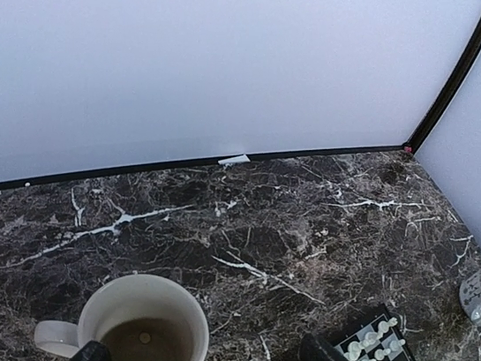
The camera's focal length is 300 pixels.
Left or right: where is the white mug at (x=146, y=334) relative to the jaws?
Left.

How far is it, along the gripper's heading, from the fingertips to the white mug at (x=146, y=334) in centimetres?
~15.5 cm.

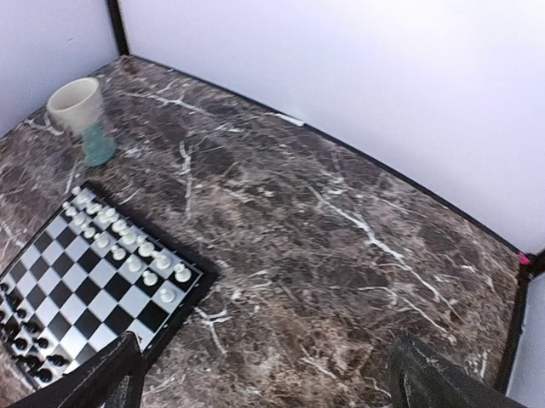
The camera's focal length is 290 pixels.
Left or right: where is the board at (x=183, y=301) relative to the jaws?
Left.

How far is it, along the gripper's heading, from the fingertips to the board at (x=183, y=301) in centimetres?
~18.3 cm.

